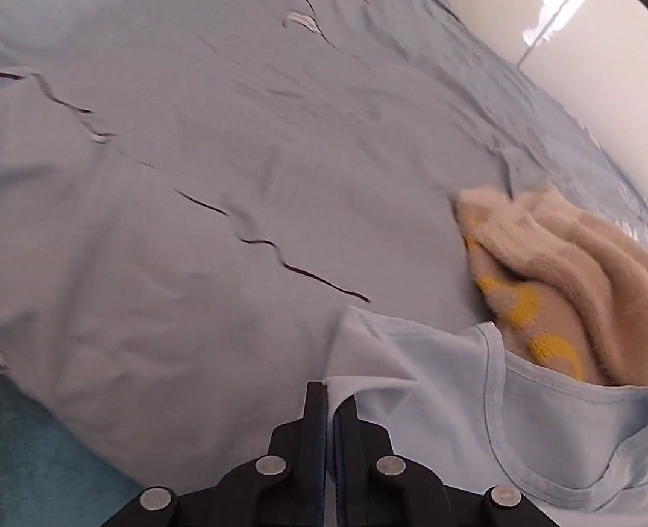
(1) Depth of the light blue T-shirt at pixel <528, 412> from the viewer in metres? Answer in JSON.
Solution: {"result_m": 0.172}
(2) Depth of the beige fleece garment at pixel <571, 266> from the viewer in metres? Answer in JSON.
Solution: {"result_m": 0.230}
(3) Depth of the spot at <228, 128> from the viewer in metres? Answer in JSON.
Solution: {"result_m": 0.290}
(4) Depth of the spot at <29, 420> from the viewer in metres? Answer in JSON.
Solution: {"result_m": 0.154}
